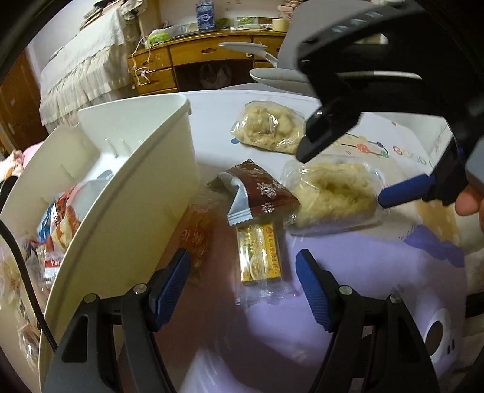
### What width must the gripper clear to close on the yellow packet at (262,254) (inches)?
It measures about 1 in.

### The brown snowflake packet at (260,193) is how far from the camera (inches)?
Roughly 5 in from the viewpoint.

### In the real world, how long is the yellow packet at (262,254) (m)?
I'd say 0.04 m.

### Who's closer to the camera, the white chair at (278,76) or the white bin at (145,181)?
The white bin is closer.

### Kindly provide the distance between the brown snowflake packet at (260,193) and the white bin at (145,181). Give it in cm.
Somewhere around 7 cm.

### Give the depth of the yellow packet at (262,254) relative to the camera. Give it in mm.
120 mm.

